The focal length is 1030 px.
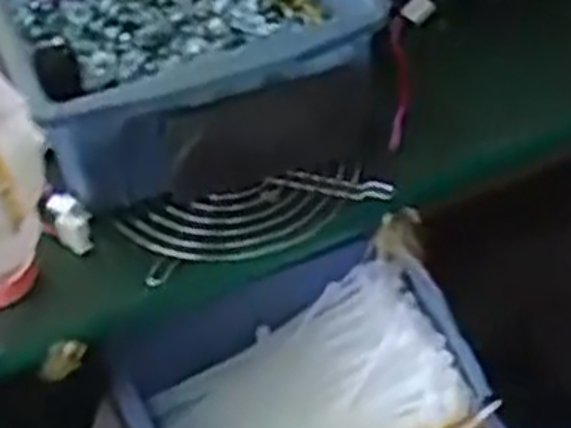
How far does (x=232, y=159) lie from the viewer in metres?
0.598

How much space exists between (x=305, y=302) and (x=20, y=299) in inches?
5.85

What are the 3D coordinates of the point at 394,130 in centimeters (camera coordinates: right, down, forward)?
(5.8, -4.5, 54.6)

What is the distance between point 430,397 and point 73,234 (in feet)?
0.621

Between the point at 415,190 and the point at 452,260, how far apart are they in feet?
0.978

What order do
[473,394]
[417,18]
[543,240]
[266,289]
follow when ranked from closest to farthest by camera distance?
[473,394]
[266,289]
[417,18]
[543,240]

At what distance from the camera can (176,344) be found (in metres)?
0.525

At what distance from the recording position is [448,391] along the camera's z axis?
0.489 metres

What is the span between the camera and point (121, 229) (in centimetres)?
51.9

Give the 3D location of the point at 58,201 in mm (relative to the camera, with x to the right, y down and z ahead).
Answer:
(-112, -6, 517)

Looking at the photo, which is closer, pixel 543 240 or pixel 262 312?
pixel 262 312

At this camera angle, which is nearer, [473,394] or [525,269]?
[473,394]

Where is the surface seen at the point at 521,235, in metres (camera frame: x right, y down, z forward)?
(0.194, 0.018, 0.843)

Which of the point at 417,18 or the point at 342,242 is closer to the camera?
the point at 342,242

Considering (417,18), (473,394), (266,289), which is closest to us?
(473,394)

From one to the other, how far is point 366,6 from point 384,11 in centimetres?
2.3

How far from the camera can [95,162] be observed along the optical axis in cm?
49.9

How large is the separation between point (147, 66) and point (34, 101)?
80 millimetres

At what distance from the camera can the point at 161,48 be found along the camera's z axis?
551 mm

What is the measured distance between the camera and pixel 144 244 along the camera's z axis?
515 millimetres

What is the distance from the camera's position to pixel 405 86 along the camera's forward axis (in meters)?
0.565

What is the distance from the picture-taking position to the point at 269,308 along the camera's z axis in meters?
0.548

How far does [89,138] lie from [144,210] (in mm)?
56
